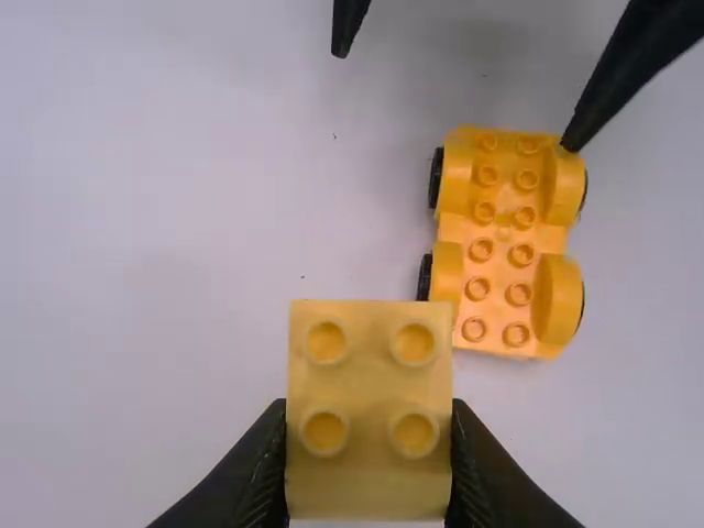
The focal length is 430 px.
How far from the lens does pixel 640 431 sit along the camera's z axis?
0.571 ft

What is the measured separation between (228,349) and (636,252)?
18.7 centimetres

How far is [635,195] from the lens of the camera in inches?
7.73

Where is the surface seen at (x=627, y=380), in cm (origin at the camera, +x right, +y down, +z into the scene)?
(11.2, 4.7, 17.9)

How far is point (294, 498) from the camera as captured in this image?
8.3 centimetres

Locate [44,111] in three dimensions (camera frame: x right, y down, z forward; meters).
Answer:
(-0.167, -0.082, 0.224)

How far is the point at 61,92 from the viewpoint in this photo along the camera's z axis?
22.6cm

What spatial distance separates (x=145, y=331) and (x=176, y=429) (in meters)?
0.05

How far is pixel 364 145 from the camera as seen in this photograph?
209 mm

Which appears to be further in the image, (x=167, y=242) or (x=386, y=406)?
(x=167, y=242)

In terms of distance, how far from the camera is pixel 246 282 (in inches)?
7.73

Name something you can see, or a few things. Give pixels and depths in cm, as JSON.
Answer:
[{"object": "yellow block", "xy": [370, 380], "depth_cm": 8.3}]

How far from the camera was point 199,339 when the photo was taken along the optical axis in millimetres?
191

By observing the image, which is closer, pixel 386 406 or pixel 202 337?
pixel 386 406

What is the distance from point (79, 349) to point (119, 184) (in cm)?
8.1

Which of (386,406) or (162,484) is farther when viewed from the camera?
(162,484)

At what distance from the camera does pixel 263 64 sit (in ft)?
0.73

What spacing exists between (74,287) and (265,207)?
98mm
